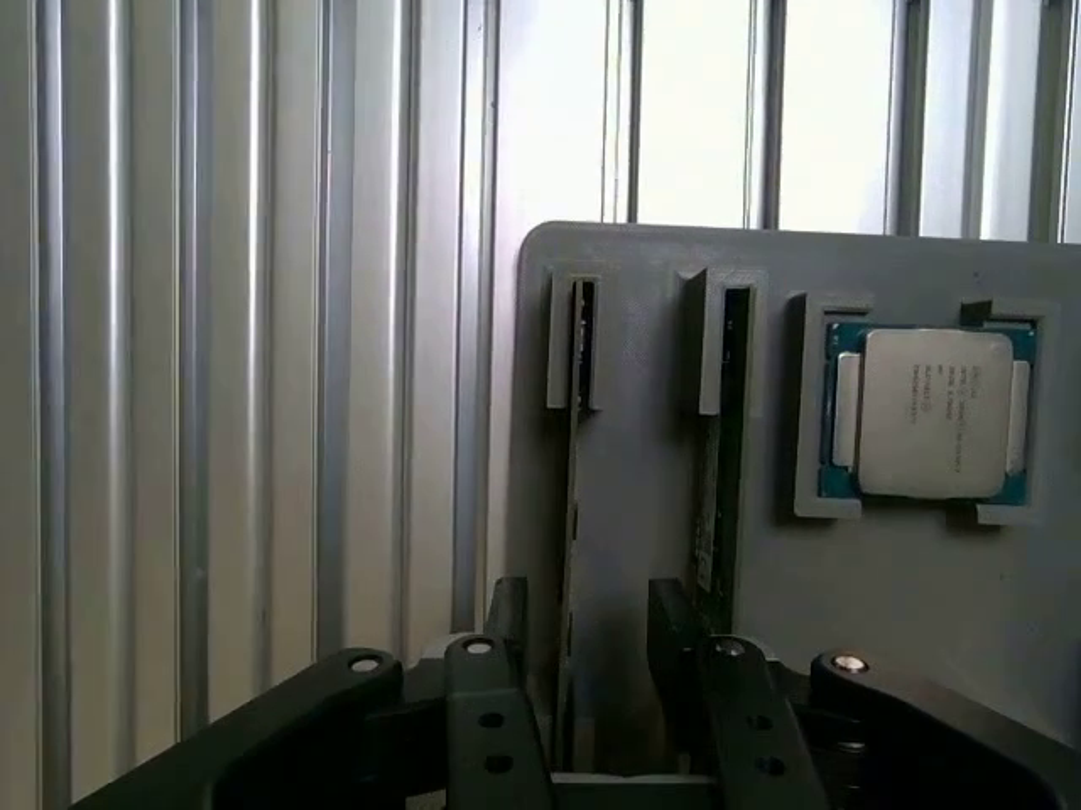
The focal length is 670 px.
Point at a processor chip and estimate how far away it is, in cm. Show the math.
Position in the image: (936, 387)
Edge pixels: (929, 496), (940, 329)
Apparent size = √((940 − 929)² + (496 − 329)²) = 167 px
Physical size ≈ 4.2 cm
Distance = focal length × physical size ÷ apparent size = 670 × 4.2 ÷ 167 = 16.9 cm
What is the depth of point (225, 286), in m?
0.190
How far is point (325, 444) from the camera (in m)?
0.191
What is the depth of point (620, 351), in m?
0.181
